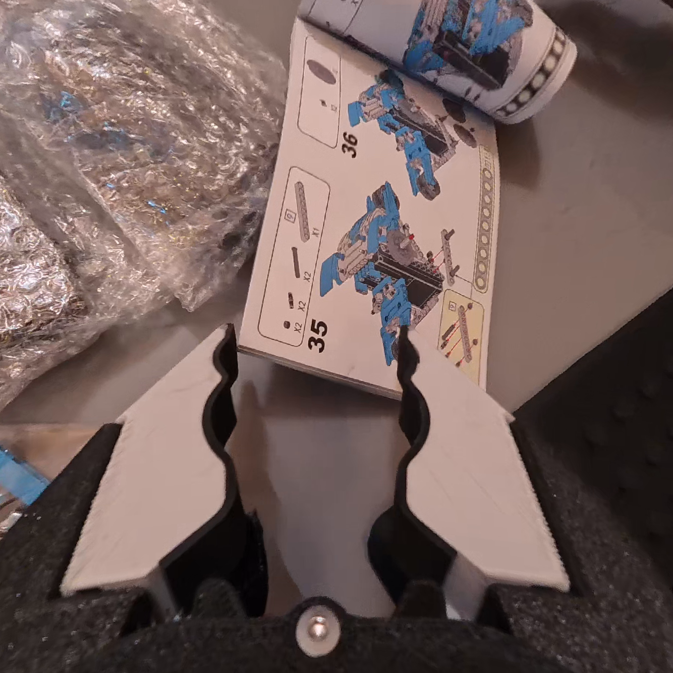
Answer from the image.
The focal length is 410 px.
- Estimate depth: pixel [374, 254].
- approximately 17.8cm
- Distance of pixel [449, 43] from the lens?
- approximately 20.5cm
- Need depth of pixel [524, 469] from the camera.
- approximately 7.9cm
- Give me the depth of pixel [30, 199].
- approximately 15.4cm
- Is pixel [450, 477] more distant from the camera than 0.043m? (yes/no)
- yes
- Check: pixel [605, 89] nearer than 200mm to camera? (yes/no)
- no
